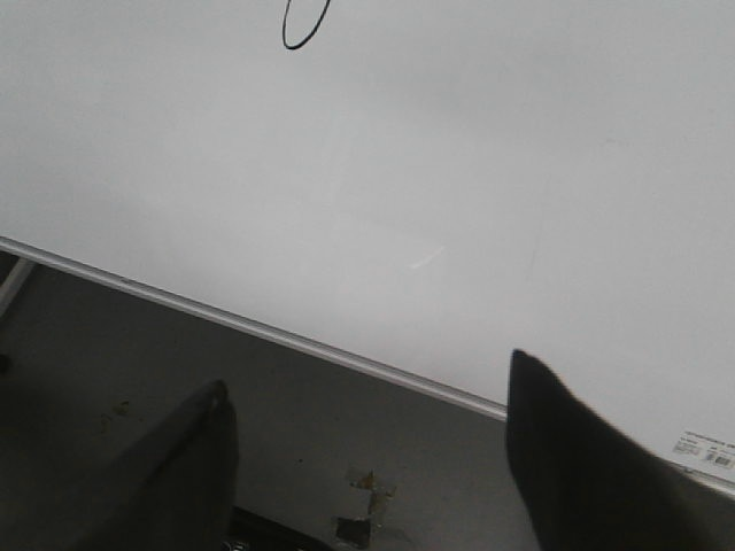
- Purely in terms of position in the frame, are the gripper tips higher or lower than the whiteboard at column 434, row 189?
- Lower.
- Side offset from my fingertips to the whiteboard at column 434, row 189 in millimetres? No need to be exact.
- 45 mm right.
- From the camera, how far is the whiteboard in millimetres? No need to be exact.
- 401 mm.
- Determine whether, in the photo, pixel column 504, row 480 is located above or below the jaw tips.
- Below.
